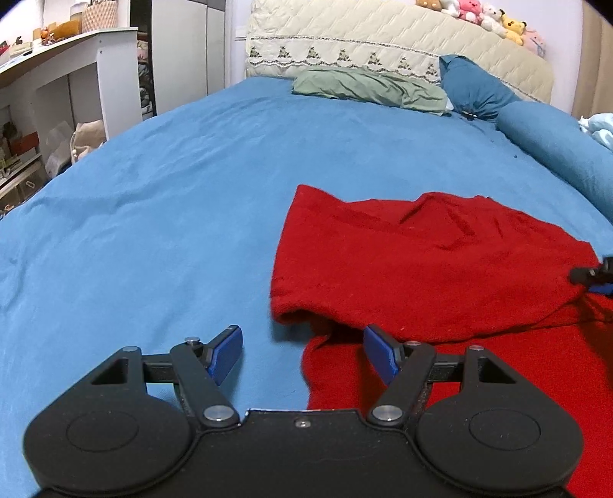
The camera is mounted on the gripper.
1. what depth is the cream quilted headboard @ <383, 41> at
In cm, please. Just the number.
104.3
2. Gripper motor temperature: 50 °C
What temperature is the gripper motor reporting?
50 °C
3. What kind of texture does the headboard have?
It has a quilted, padded texture with a decorative patterned band running across it.
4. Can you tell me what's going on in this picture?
A robot gripper is over a bed with a blue sheet, where a red piece of fabric lies partly folded, with pillows and a headboard behind it.
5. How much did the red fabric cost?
I can't tell from the photo.
